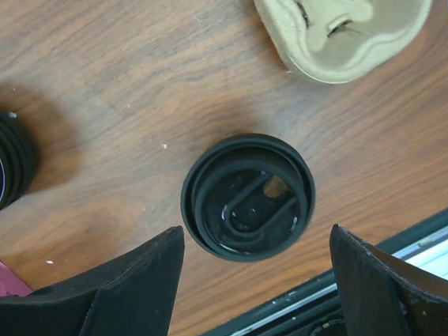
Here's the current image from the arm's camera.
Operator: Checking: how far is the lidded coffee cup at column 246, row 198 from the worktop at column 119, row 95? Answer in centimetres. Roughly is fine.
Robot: 15
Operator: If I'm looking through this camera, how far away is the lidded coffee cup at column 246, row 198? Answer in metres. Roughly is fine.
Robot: 0.19
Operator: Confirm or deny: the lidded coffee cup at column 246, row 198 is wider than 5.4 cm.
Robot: Yes.
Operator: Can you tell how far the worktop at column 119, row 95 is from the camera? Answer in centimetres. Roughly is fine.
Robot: 26
